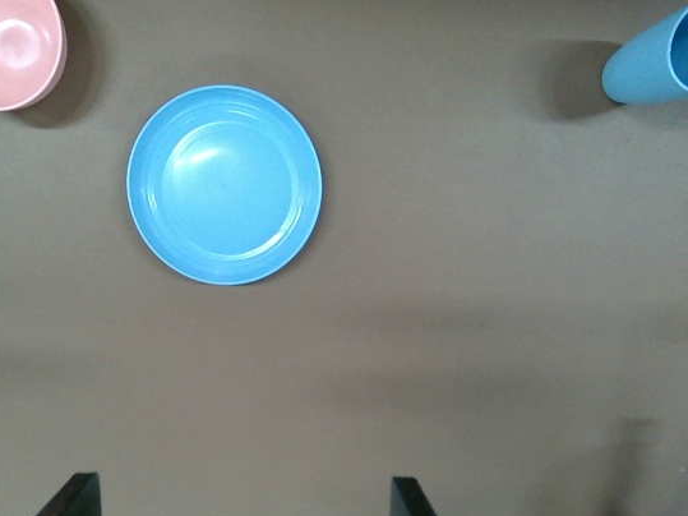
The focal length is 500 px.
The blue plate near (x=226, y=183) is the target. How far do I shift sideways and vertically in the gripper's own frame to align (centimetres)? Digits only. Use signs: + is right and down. -4.5, -15.0
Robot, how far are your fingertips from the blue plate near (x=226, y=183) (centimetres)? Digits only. 41.1
